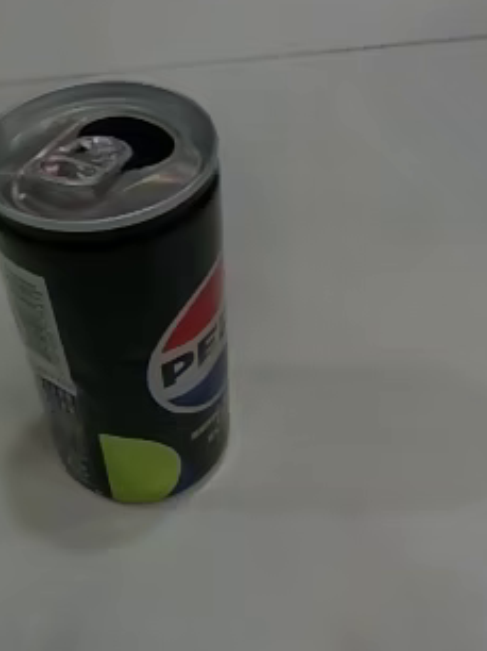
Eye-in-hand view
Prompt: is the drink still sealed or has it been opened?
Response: it's been opened

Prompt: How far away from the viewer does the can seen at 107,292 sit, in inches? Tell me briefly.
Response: The z-distance from the camera to the can seen at 107,292 is 6.8 in.

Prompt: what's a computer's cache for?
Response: it keeps often-used data close at hand so the computer can get to it faster.

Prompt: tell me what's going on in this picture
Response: a dark pepsi can with a lime green patch near its bottom stands upright on a plain pale surface. its top is open with the pull tab still attached. nothing else is on the surface around it.

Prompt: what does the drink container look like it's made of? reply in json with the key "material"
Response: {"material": "metal"}

